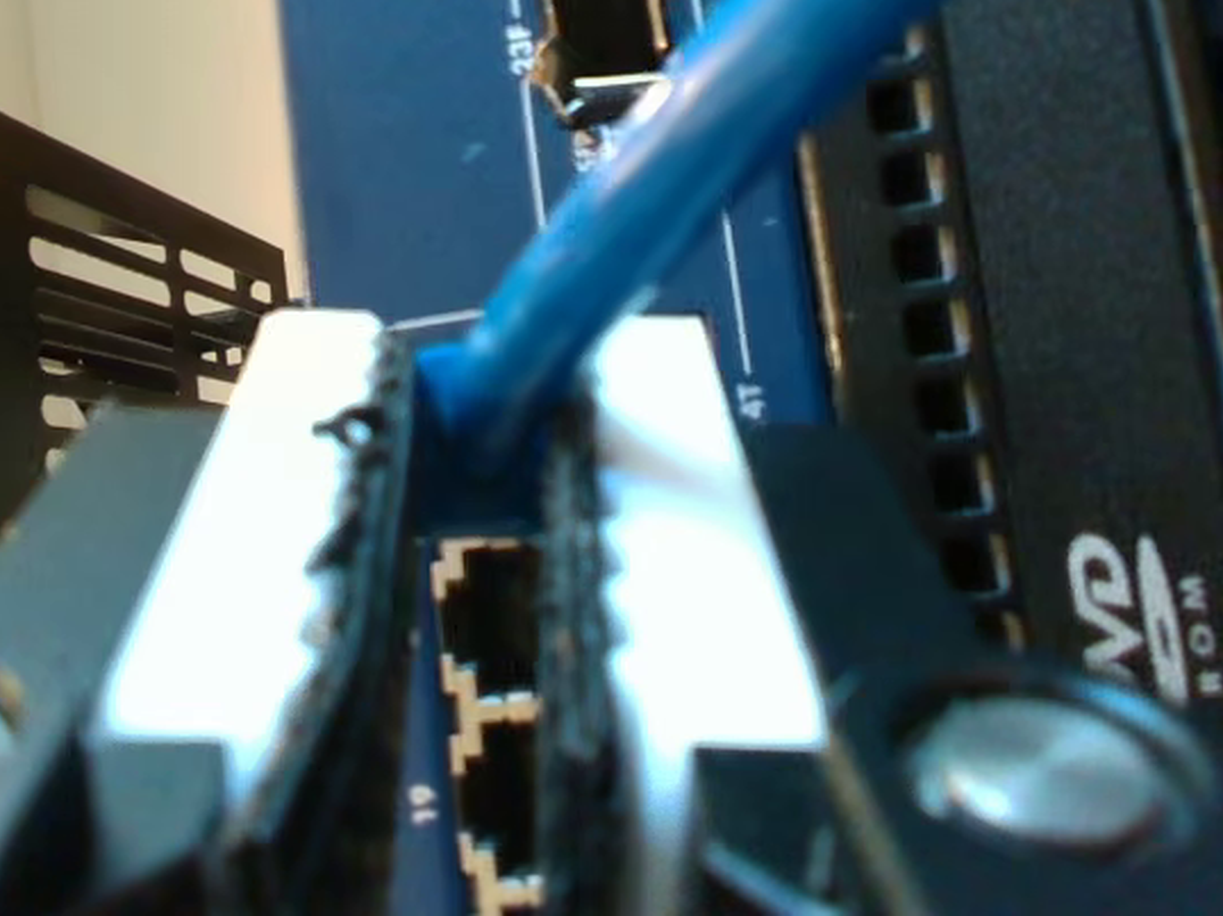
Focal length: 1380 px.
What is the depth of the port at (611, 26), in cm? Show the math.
True size ~ 1.0 cm
Endpoints: (548, 26), (667, 26)
Apparent size = 667 - 548 = 119 px
Depth = focal length * true size / apparent size = 1380 * 1.0 / 119 = 11.6 cm
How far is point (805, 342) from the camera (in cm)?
11.4
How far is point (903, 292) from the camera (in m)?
0.102
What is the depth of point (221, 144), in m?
2.345
